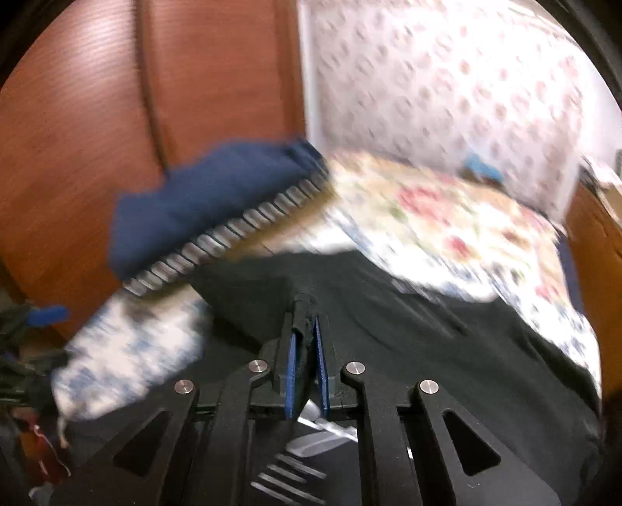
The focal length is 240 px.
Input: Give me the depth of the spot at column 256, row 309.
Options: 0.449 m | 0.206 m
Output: 0.206 m
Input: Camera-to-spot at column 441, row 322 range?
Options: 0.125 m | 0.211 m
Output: 0.211 m
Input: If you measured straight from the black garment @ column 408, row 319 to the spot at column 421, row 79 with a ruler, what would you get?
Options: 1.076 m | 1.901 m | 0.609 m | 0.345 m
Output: 1.901 m
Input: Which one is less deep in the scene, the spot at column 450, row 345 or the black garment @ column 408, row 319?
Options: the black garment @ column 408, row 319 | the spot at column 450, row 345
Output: the spot at column 450, row 345
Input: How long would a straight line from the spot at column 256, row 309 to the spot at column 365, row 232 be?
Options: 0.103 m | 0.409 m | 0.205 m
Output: 0.205 m
